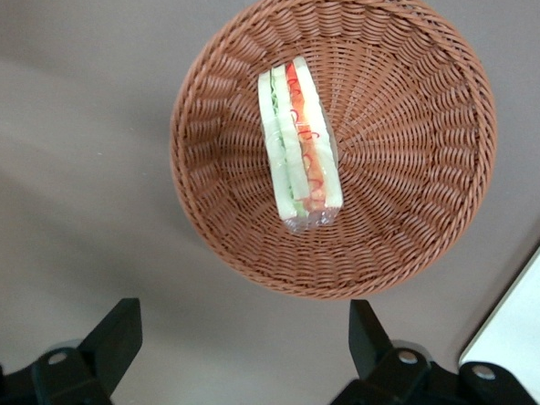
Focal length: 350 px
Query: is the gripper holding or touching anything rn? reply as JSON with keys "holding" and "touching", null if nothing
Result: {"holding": null, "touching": null}
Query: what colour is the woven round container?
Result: Reddish brown
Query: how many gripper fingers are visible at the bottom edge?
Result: Two fingers
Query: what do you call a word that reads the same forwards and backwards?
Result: It's called a palindrome.
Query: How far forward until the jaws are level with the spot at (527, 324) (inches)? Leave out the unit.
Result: 9.3
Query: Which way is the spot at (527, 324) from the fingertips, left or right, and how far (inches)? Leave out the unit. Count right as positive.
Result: 12.5
